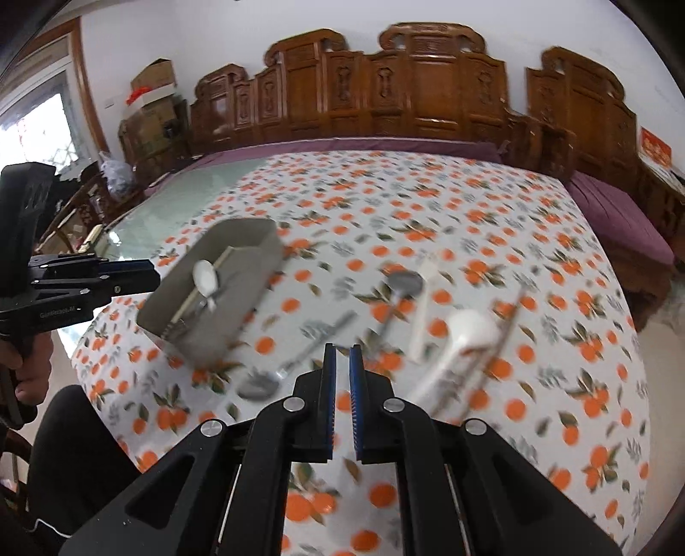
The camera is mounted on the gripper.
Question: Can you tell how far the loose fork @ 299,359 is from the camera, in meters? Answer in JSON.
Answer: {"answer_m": 0.250}

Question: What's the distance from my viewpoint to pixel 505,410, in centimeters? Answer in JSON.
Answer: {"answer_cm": 18.0}

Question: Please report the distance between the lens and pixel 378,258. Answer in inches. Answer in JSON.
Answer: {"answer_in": 13.2}

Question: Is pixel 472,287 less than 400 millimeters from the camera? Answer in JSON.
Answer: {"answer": true}

